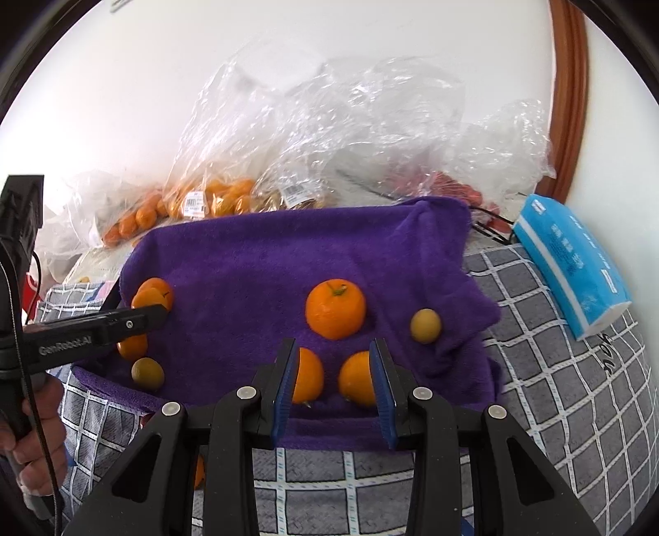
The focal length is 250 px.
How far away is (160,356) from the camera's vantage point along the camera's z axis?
0.172 meters

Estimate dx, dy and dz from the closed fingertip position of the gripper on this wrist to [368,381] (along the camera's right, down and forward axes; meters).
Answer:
(0.018, 0.019, 0.004)

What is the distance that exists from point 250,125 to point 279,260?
0.205 meters

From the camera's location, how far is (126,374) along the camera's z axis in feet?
0.511

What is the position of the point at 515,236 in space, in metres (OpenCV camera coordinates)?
(0.219, -0.055, 0.248)

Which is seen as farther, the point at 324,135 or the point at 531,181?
the point at 531,181

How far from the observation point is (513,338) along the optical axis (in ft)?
0.553

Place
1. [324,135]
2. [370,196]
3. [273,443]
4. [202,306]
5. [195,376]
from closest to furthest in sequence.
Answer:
1. [273,443]
2. [195,376]
3. [202,306]
4. [324,135]
5. [370,196]

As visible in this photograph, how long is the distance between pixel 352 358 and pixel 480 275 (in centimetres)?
15.8

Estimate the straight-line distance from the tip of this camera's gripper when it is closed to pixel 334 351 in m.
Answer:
0.047

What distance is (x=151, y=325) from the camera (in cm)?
14.4

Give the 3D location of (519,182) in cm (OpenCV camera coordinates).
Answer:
(29.5, -15.7, 30.4)

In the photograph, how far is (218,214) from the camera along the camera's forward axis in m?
0.299

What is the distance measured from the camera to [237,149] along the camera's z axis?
0.299m

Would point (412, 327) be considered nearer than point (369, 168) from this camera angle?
Yes

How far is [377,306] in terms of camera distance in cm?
19.3

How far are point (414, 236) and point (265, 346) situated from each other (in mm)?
163

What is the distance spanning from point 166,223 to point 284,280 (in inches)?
10.91

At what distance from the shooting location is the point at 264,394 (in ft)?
0.255

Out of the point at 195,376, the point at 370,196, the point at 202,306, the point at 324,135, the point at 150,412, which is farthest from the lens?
the point at 370,196

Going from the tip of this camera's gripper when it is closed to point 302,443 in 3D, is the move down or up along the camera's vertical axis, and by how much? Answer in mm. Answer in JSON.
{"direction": "down", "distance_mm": 54}

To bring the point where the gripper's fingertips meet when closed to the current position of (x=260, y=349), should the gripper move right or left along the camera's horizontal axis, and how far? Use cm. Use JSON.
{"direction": "left", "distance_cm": 5.6}

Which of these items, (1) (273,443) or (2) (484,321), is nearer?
(1) (273,443)

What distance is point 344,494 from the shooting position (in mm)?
109

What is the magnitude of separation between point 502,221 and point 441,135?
149 millimetres

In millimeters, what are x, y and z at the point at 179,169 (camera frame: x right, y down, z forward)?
(-232, -167, 302)

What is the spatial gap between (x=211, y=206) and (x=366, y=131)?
21.8 centimetres
